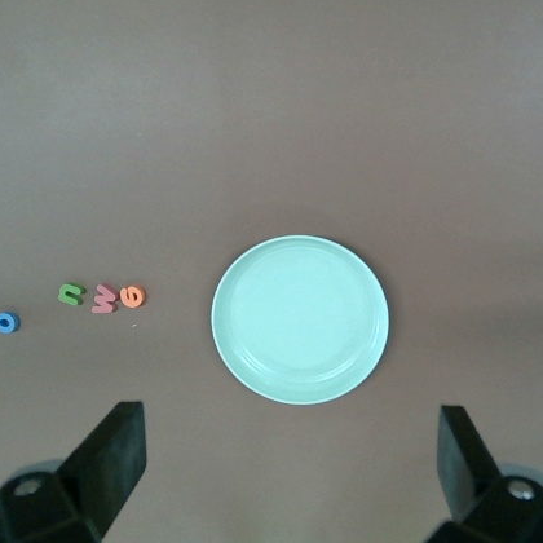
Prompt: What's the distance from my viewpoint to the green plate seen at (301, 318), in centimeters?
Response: About 58.0 cm.

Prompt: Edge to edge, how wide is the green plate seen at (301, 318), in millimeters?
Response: About 201 mm.

